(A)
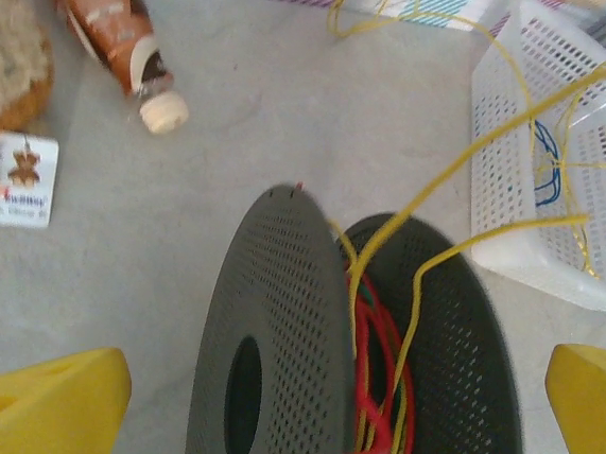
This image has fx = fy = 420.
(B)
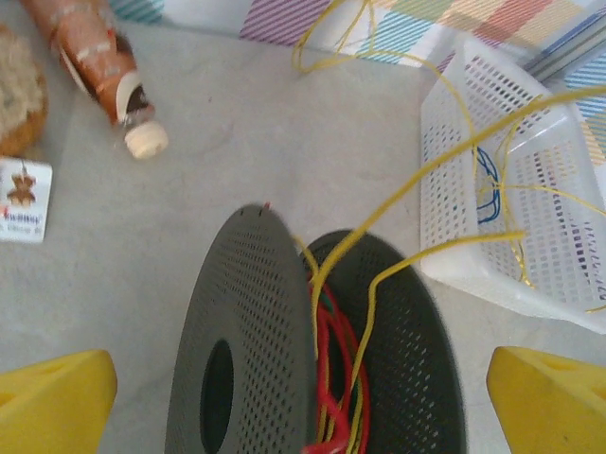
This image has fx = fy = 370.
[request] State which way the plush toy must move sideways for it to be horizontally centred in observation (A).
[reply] right
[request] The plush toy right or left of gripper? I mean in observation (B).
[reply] left
